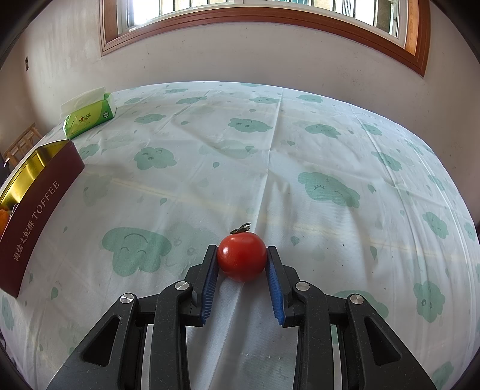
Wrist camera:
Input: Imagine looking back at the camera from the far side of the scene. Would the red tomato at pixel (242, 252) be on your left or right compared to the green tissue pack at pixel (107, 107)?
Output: Left
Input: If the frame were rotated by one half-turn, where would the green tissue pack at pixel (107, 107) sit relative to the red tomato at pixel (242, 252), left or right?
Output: Right
